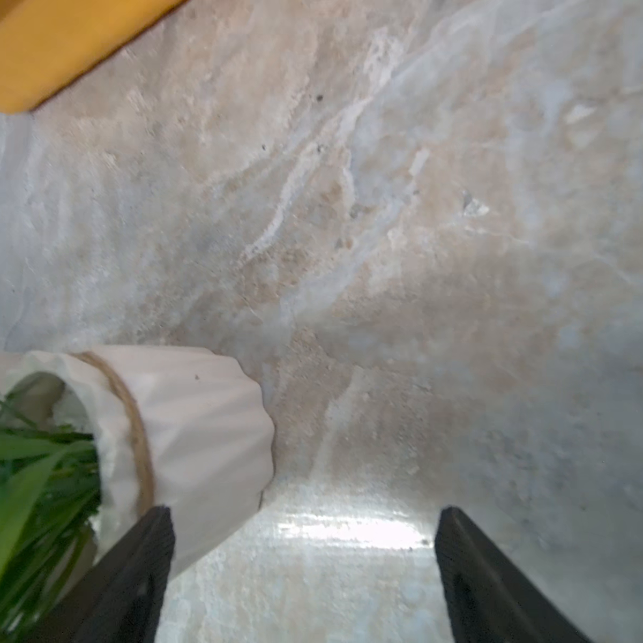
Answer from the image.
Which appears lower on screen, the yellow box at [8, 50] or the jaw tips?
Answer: The jaw tips
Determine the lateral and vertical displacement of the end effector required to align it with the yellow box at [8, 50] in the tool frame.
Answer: Left: 20.3 cm and up: 13.2 cm
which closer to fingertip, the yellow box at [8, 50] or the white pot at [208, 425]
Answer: The white pot
